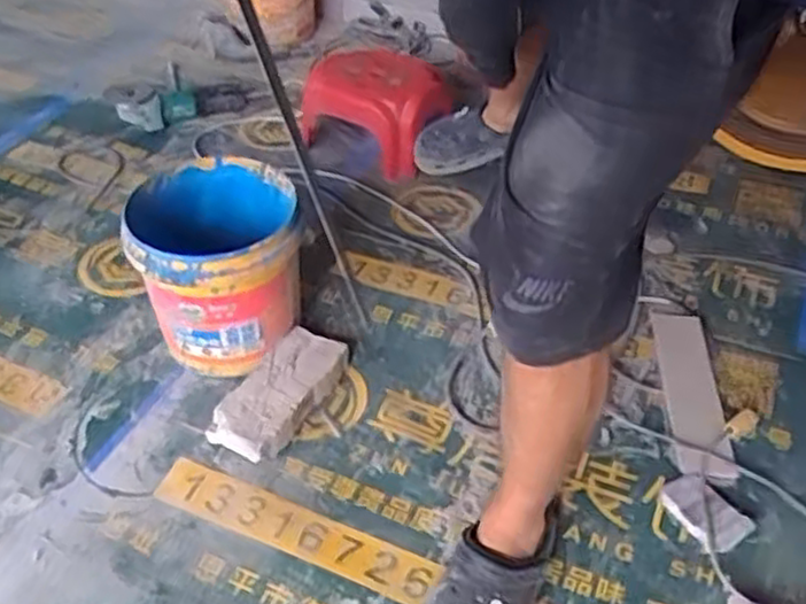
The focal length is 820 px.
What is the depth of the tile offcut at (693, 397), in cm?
118.1
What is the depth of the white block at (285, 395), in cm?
116.4
